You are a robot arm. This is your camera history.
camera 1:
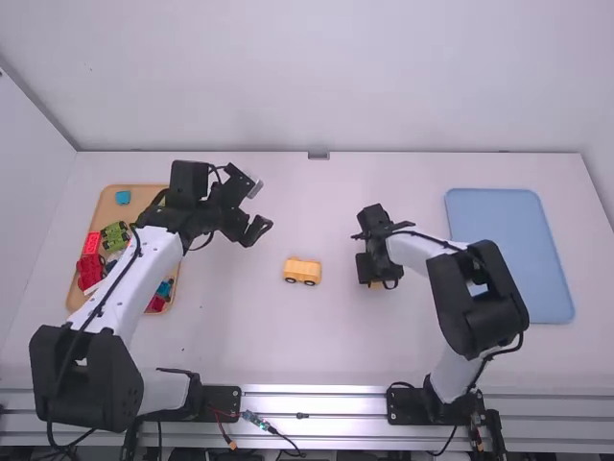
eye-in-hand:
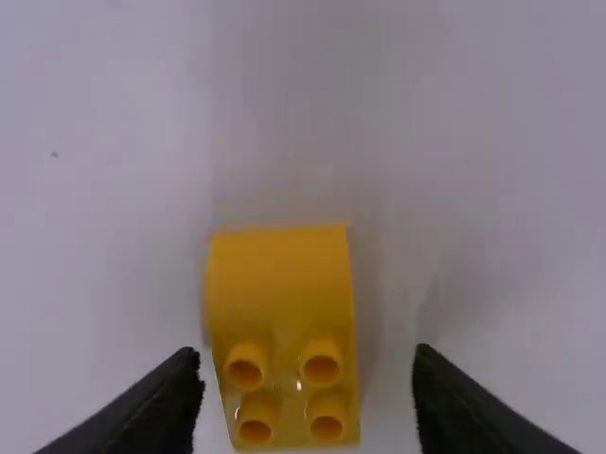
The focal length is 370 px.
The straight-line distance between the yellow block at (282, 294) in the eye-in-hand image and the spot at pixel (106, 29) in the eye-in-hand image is 6.7 cm.
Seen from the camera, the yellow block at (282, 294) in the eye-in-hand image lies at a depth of 7.4 cm.
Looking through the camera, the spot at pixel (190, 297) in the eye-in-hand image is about 10.0 cm away.
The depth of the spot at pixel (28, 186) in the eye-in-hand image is 9.0 cm.
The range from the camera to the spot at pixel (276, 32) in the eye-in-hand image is 7.8 cm.
